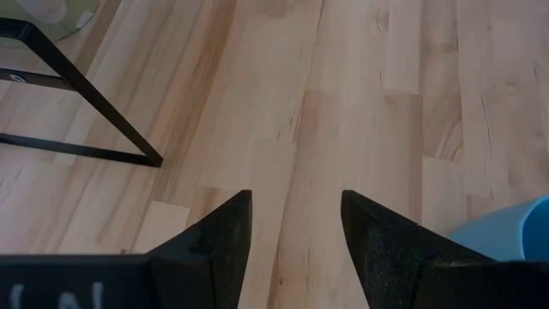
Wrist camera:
If detections are sorted by top-left-origin y in ascending order, which comes first, the dark metal frame bar at <20, 30> or the blue mug at <508, 235>?
A: the blue mug B: the dark metal frame bar
-> B
Horizontally speaking, is the blue mug at <508, 235> between the dark metal frame bar at <20, 30> and the left edge of the image?
A: yes B: no
-> B
Of the two ends of the x-interval covering the dark metal frame bar at <20, 30> and the blue mug at <508, 235>, which, right or left, is set by the blue mug at <508, 235>?
A: right B: left
-> A
